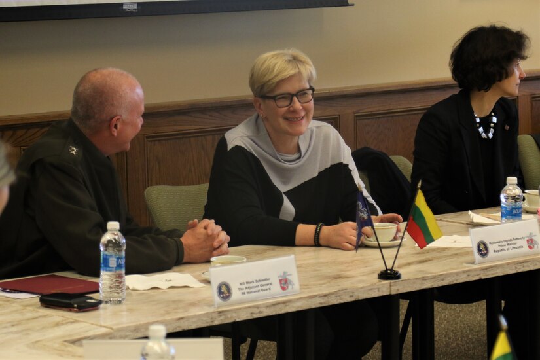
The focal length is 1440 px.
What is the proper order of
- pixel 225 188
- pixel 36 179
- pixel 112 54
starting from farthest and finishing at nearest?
pixel 112 54 → pixel 225 188 → pixel 36 179

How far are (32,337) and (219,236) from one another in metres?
1.39

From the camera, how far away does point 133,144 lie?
8.14 meters

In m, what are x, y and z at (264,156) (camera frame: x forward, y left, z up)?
(5.52, 0.02, 0.09)

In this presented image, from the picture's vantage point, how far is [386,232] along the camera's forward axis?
4856 millimetres

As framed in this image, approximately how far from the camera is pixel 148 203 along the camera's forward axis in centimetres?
572

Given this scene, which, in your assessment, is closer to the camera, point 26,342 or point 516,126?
point 26,342

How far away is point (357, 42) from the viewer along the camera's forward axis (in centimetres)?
964

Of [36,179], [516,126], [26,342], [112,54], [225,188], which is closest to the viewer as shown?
[26,342]

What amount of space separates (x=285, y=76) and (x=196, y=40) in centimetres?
320

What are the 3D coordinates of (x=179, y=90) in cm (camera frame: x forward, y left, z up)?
(857, 54, 54)

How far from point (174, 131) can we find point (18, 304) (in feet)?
14.9

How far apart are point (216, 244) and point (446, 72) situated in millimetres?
5912

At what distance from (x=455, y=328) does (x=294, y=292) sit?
381 centimetres

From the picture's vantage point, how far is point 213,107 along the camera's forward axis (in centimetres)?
847

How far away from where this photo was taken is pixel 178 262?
4.55 metres

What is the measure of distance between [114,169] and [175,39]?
3799mm

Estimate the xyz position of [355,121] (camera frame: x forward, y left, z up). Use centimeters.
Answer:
(935, -56, 38)

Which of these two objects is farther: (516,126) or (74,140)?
(516,126)

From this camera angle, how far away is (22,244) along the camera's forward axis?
4552 millimetres

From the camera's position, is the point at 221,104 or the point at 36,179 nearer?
the point at 36,179

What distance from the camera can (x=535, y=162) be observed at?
7448 millimetres

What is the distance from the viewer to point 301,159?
564 centimetres
